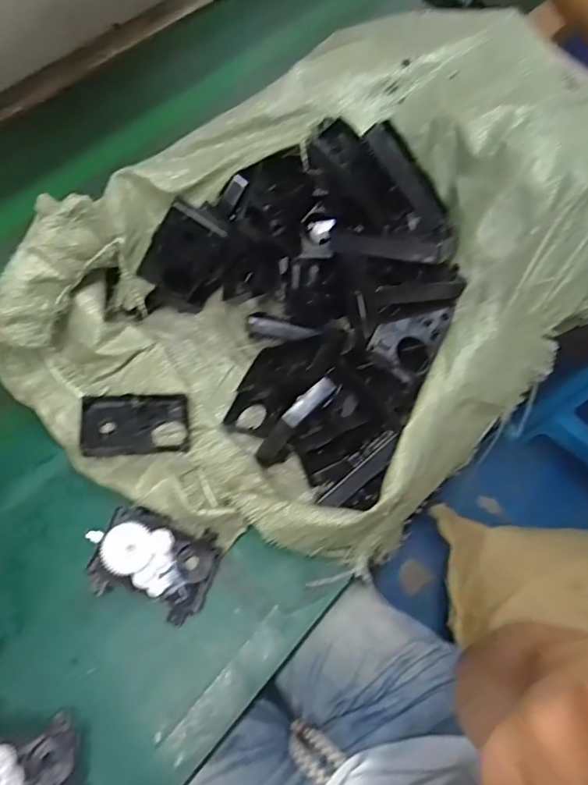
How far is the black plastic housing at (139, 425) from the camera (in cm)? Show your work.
Edges: (80, 427), (189, 421)
Physical size ≈ 10.7 cm
Size in pixels = √((189 - 80)² + (427 - 421)²) = 109 px
Focal length ≈ 520 px
Depth = focal length × physical size / size in pixels = 520 × 10.7 / 109 = 51.0 cm
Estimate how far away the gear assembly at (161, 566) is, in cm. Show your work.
Edges: (85, 535), (211, 584)
Physical size ≈ 11.8 cm
Size in pixels = √((211 - 85)² + (584 - 535)²) = 135 px
Depth = focal length × physical size / size in pixels = 520 × 11.8 / 135 = 45.5 cm
